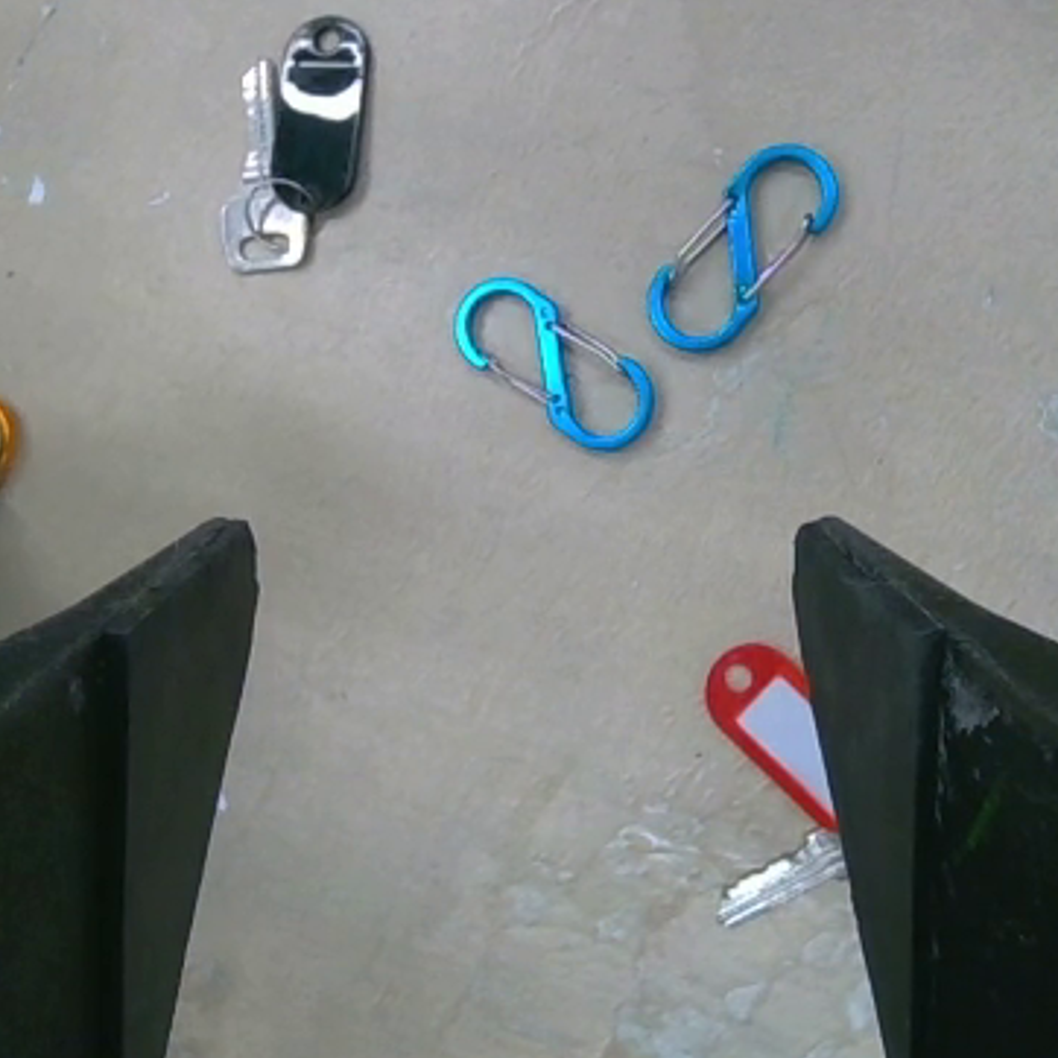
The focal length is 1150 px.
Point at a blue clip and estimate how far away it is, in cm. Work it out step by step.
Pixel: (729, 223)
Opposite edges: (666, 341), (818, 156)
Apparent size = sqrt((818 - 666)^2 + (341 - 156)^2) = 239 px
True size ≈ 5.2 cm
Depth = focal length * true size / apparent size = 1150 * 5.2 / 239 = 25.0 cm
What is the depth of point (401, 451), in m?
0.277
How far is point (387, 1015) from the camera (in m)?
0.277
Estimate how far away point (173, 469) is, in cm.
29.2
